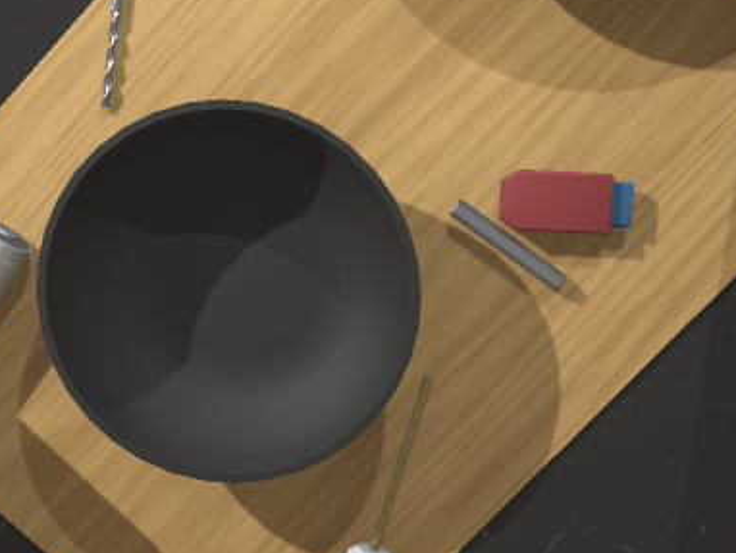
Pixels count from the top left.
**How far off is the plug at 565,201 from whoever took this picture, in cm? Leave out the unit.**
34

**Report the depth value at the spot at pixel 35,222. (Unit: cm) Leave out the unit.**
37

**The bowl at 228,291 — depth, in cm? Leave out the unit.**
36

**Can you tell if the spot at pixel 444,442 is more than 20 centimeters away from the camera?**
yes

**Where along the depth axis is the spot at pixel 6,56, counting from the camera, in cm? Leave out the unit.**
36

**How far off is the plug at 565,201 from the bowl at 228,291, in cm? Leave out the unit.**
13

